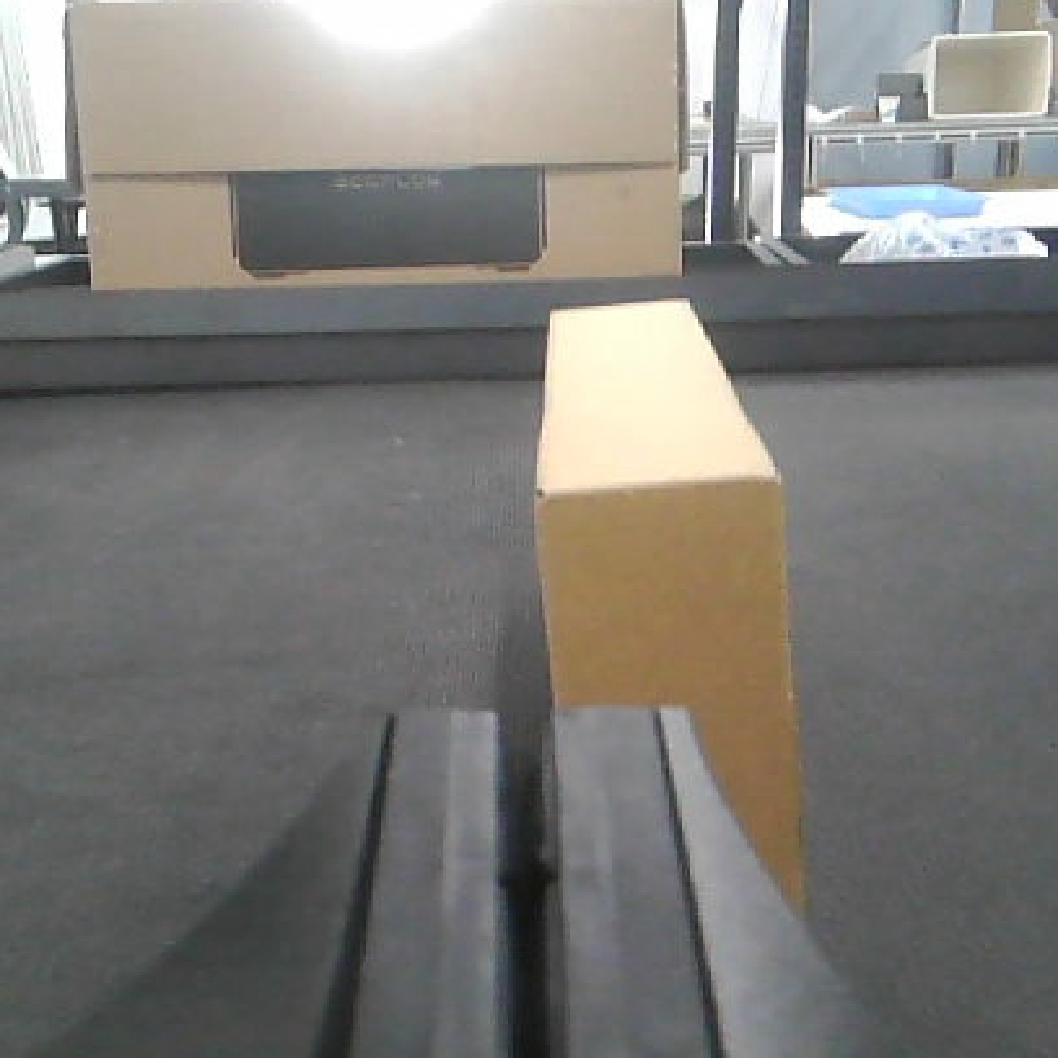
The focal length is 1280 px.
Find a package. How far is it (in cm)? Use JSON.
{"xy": [659, 548], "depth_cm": 27.6}
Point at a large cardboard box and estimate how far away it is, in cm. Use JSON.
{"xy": [377, 136], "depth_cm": 100.4}
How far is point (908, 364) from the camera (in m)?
1.023
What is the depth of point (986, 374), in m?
0.986
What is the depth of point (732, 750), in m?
0.291
